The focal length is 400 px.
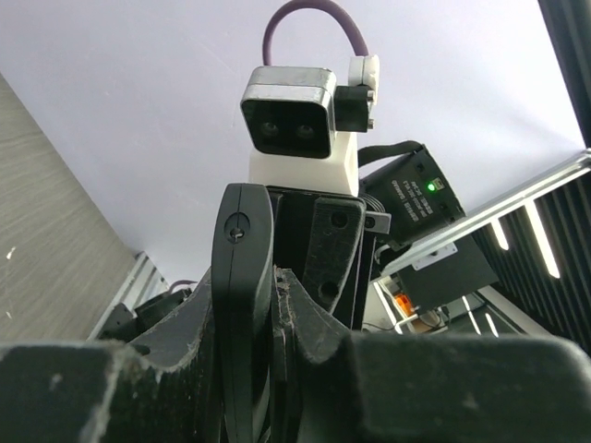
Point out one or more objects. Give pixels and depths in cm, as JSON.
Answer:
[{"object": "slim black remote control", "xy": [242, 249], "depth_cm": 8.9}]

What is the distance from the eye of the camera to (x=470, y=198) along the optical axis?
890mm

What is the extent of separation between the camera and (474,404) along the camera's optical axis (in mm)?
33

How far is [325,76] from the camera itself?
0.184m

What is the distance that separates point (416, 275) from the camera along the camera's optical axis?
1.078 metres

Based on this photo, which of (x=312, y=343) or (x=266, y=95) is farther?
(x=266, y=95)

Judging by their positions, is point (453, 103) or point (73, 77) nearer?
point (73, 77)

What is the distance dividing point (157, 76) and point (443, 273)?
2.711 ft

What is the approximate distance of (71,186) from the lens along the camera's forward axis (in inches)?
27.33

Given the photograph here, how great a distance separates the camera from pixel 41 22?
2.198 feet

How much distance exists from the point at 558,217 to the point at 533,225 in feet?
1.221

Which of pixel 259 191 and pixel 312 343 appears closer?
pixel 312 343

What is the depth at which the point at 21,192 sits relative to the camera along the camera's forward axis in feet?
1.808

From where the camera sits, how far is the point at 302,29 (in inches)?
29.18

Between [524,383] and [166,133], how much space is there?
0.794m

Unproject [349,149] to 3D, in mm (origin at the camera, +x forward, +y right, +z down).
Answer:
(211, 27, -37)

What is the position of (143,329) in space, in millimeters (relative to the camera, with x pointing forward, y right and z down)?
(519, -205, 146)
